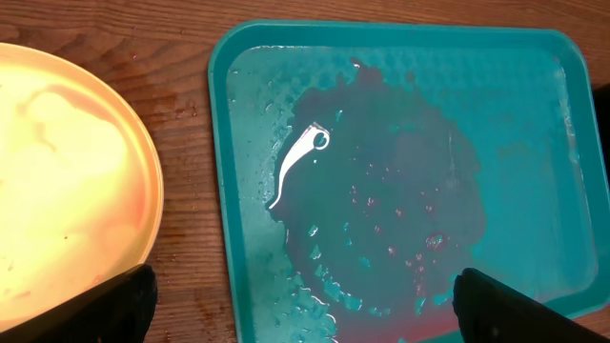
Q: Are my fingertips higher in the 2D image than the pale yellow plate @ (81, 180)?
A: no
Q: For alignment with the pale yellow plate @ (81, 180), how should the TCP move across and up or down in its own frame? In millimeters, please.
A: left 156 mm, down 27 mm
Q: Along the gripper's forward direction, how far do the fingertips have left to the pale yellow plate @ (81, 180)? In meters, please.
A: 0.119 m
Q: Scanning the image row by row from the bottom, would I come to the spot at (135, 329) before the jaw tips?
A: yes
